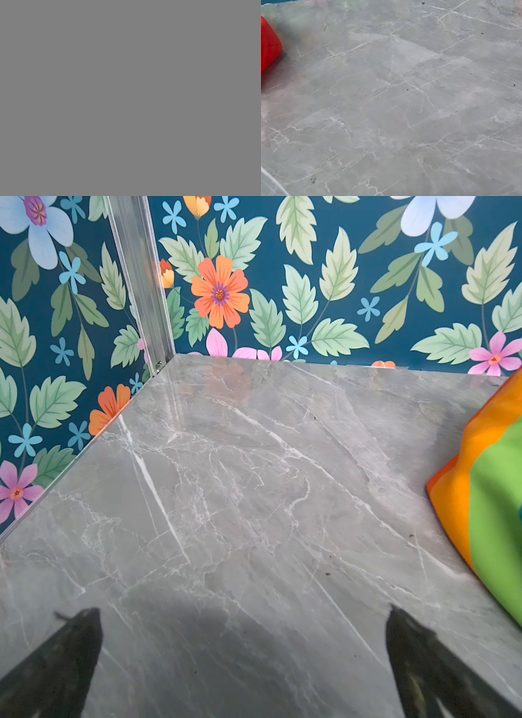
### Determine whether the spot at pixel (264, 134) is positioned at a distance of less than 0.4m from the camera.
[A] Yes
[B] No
A

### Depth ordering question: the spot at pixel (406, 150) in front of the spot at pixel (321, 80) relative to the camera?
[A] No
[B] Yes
B

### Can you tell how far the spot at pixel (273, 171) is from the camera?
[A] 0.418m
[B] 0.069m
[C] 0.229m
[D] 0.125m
C

